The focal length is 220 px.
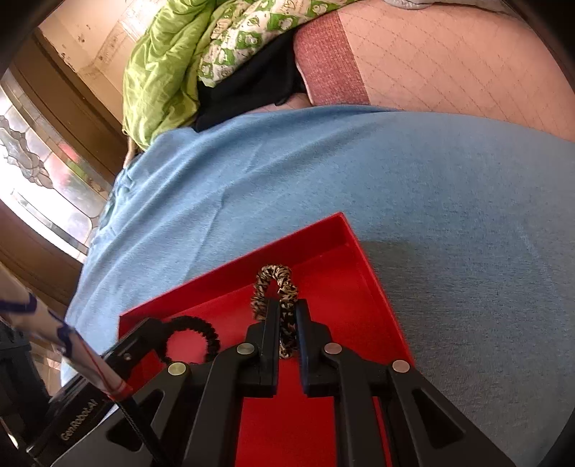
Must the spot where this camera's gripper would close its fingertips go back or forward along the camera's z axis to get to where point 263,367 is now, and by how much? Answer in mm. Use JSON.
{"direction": "back", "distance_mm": 57}

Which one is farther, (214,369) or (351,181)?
(351,181)

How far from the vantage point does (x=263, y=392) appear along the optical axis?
65 millimetres

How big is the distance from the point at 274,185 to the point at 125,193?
0.421 meters

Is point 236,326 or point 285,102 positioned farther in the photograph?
point 285,102

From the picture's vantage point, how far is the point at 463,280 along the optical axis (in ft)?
0.369

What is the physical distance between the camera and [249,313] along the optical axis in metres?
0.162

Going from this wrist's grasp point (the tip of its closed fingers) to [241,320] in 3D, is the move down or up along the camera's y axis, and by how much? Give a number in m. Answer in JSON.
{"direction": "down", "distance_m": 0.020}

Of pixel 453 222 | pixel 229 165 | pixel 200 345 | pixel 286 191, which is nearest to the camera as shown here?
pixel 453 222

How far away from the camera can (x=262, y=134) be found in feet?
0.946

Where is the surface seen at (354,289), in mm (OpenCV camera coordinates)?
(48, 28, 142)

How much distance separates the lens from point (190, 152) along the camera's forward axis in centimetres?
30.1

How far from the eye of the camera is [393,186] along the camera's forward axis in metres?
0.173

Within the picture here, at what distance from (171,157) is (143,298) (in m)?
0.291

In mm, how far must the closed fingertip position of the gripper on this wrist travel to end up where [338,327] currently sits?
38

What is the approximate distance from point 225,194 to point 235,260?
0.124 meters

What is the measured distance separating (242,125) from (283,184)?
5.79 inches

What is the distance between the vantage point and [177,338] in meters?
0.173

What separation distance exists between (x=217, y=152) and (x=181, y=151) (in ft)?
0.330

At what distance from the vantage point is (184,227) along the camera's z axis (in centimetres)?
25.1

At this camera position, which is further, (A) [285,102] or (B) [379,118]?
(A) [285,102]

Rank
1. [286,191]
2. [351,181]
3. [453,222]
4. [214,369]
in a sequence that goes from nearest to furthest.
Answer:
[214,369] < [453,222] < [351,181] < [286,191]

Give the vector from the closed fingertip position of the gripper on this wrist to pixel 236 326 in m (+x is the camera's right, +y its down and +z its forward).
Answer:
(-0.038, 0.025, 0.031)

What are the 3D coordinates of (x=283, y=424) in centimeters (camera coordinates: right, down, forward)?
(0.0, 11.6, 11.1)

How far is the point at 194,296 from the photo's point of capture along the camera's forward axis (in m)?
0.175

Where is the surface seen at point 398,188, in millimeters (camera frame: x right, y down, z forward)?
(101, -52, 170)

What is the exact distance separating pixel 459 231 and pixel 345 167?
0.127 metres
